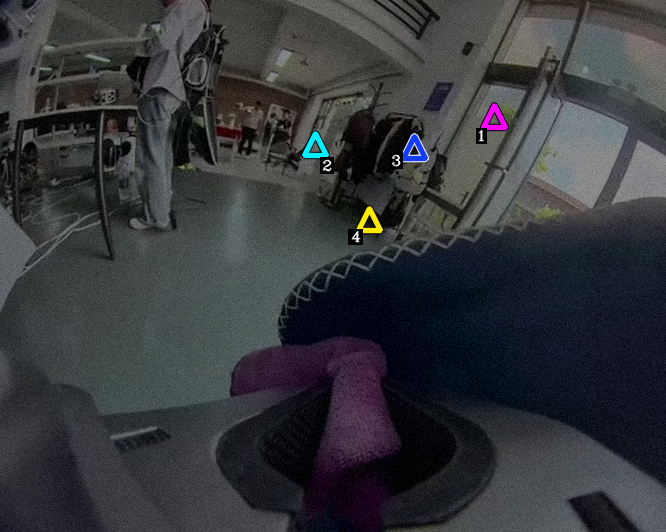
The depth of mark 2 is 15 feet.
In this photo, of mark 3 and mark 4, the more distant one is mark 4.
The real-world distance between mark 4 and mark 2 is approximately 10 feet.
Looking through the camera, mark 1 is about 5 feet away.
